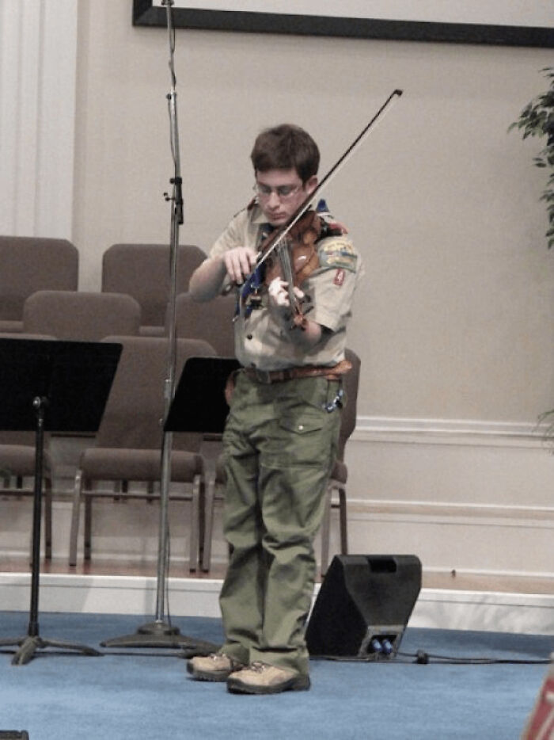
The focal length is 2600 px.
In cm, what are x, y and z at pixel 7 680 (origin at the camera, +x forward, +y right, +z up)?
(627, -65, -75)

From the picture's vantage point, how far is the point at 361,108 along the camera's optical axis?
1378 cm

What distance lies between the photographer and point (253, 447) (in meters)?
6.52

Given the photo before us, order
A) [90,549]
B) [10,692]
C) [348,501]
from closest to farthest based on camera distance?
[10,692], [90,549], [348,501]

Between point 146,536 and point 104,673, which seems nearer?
point 104,673

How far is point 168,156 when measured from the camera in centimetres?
1377

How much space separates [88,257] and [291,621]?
7.56 m

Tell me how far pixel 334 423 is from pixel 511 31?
7504 millimetres

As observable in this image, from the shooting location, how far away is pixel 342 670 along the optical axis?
22.6 feet

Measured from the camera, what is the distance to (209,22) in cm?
1363

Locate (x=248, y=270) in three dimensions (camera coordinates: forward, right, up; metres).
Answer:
(5.83, -0.06, 0.22)

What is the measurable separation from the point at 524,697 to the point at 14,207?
25.5ft

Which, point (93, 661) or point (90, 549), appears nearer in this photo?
point (93, 661)

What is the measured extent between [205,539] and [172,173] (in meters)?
4.09

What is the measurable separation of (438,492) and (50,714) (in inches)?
284

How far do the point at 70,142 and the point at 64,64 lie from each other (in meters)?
0.42

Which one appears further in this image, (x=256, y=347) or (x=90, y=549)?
(x=90, y=549)

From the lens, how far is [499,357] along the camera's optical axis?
13.8 metres

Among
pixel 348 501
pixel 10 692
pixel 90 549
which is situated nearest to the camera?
pixel 10 692

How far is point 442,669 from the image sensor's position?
7.09 meters

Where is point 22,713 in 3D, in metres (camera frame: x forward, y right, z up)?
(5.50, -0.54, -0.73)

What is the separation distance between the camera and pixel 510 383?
13.8 m

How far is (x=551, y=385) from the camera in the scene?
13.8 metres
